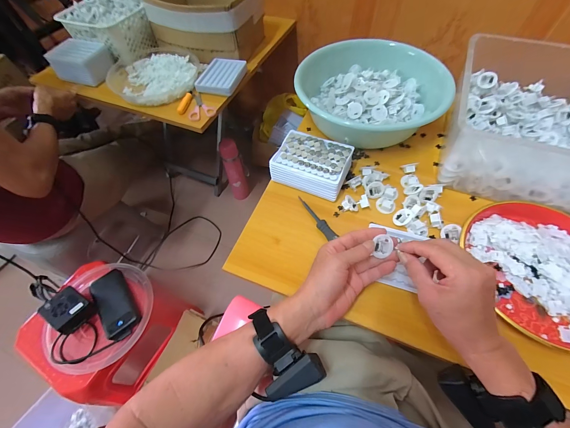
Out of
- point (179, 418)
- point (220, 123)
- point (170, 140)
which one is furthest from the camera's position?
point (170, 140)

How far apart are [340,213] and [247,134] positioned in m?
0.78

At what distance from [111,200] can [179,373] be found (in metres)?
0.58

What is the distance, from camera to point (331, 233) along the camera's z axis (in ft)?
1.38

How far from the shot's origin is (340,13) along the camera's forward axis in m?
0.76

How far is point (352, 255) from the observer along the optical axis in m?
0.32

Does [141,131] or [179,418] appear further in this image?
[141,131]

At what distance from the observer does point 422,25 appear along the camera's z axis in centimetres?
69.3

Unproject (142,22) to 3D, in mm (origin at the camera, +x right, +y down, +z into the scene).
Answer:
(-353, -474, 637)

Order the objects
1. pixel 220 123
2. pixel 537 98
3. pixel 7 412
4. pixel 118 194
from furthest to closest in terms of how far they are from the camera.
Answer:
pixel 7 412, pixel 220 123, pixel 118 194, pixel 537 98

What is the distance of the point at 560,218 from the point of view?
15.98 inches

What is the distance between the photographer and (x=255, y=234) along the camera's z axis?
17.14 inches

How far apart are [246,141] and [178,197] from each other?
1.194 feet

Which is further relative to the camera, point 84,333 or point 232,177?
point 232,177

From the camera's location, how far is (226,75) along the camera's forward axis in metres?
0.63

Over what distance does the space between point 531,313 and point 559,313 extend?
31 millimetres

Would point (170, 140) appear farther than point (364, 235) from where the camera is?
Yes

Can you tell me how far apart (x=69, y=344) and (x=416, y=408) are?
640mm

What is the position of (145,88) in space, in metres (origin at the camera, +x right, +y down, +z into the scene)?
(-0.341, -0.307, 0.629)

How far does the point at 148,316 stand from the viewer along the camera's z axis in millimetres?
568

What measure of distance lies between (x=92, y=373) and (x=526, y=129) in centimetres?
95.4

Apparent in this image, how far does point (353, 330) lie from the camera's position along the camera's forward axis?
1.402 feet

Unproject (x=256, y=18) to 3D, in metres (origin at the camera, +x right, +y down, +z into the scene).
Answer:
(-0.071, -0.495, 0.650)
